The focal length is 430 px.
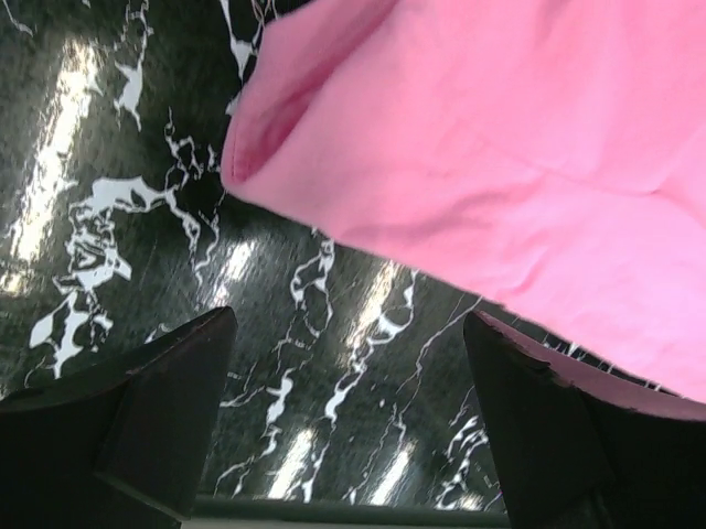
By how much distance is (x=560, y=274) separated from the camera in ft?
0.860

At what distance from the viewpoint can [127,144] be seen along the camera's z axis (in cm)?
16.1

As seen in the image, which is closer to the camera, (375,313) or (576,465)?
(576,465)

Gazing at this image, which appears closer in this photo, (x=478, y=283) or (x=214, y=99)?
(x=214, y=99)

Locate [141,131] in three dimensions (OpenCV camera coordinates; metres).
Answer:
(-0.080, -0.052, 0.161)

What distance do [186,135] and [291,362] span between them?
12.1 cm

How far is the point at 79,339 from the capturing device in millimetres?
183

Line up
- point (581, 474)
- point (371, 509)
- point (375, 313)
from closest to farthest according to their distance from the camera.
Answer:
point (581, 474), point (375, 313), point (371, 509)

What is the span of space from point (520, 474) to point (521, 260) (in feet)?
0.532

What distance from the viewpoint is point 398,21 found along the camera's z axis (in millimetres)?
165

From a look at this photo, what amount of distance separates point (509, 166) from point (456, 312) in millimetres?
86

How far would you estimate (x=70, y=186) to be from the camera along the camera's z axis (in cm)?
16.0

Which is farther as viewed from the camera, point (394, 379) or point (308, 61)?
point (394, 379)

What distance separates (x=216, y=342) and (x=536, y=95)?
0.615ft

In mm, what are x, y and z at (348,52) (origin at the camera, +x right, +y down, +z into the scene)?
(-3, -86, 169)

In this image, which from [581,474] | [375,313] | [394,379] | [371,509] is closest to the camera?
[581,474]

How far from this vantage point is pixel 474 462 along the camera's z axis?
31.5 cm

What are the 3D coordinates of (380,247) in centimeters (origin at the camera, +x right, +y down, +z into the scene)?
(1.2, -1.0, 21.2)

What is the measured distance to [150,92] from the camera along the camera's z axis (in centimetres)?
15.7

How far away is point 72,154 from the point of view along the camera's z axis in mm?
156

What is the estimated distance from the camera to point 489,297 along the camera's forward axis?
245 mm

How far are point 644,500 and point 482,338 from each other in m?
0.068

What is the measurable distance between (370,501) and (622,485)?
0.860 ft
